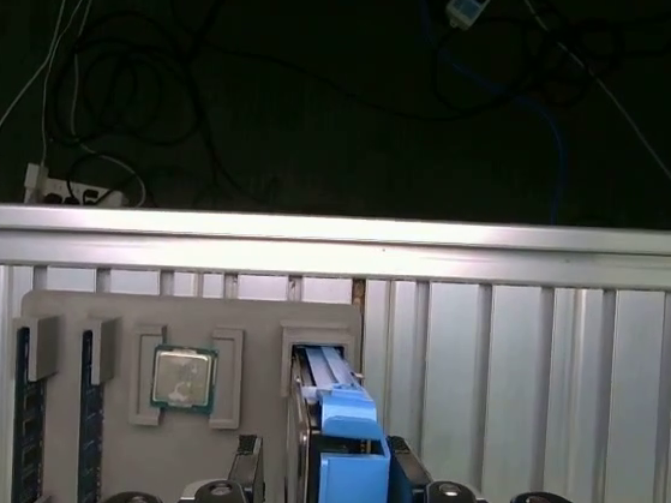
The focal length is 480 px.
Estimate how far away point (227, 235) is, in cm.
29.4
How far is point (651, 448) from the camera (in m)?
0.301
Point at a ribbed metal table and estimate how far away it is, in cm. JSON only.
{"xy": [538, 375], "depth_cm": 29.9}
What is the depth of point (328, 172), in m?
1.132
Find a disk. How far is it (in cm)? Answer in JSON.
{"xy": [346, 456], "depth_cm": 13.9}
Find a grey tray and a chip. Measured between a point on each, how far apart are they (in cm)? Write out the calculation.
Grey tray: pixel (154, 313), depth ≈ 28.5 cm
Chip: pixel (183, 377), depth ≈ 27.5 cm
Gap in the image plane ≈ 4.1 cm
Depth gap = 28.5 - 27.5 = 1.0 cm
Total distance = √(gap in the image plane² + depth gap²) = √(4.1² + 1.0²) = 4.2 cm
